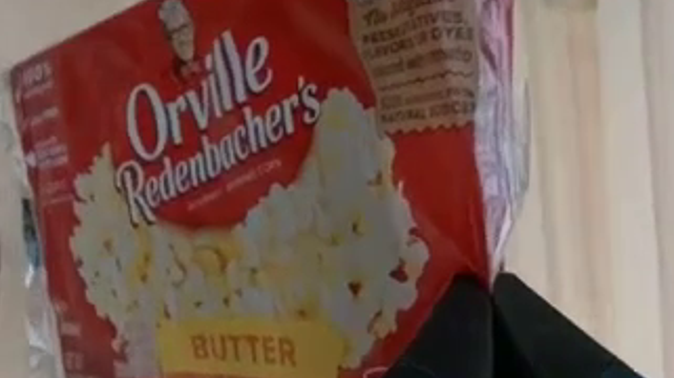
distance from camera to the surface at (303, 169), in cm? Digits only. 12
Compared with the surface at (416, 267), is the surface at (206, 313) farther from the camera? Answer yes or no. yes
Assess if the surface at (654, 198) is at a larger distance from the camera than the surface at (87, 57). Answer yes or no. yes
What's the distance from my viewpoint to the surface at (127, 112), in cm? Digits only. 15
